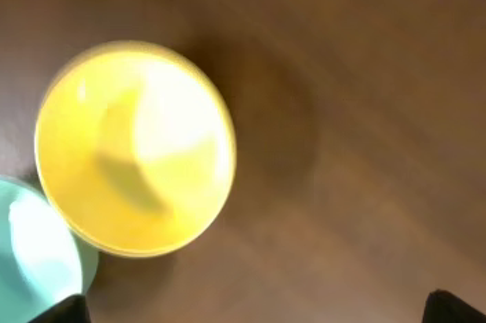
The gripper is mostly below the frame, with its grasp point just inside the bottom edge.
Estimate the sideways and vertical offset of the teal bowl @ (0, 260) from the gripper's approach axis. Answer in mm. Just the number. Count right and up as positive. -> [-202, -148]
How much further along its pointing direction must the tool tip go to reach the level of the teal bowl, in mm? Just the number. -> 202
